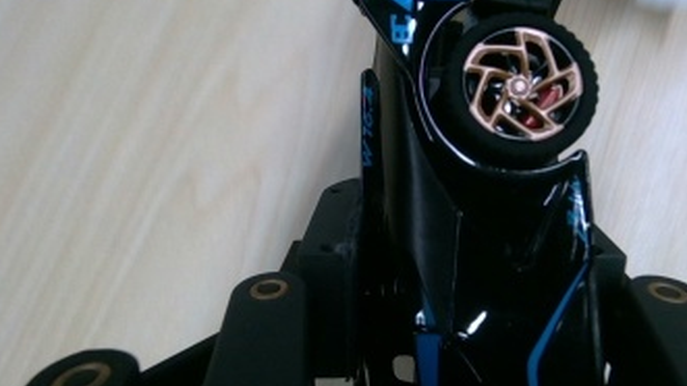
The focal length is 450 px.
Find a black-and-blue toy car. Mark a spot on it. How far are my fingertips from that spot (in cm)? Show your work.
Where the fingertips would meet: pixel (438, 214), depth ≈ 11.4 cm
Black-and-blue toy car: pixel (480, 144), depth ≈ 6.3 cm
Ahead = object depth − fingertip depth = 6.3 − 11.4 = -5.1 cm
Right of the fingertips ≈ 0.2 cm
Down from the fingertips ≈ -1.3 cm
Total distance = √(ahead² + right² + down²) = √((-5.1)² + 0.2² + (-1.3)²) = 5.3 cm
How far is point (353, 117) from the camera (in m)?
0.144
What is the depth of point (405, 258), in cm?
7.2
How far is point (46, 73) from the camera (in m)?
0.166
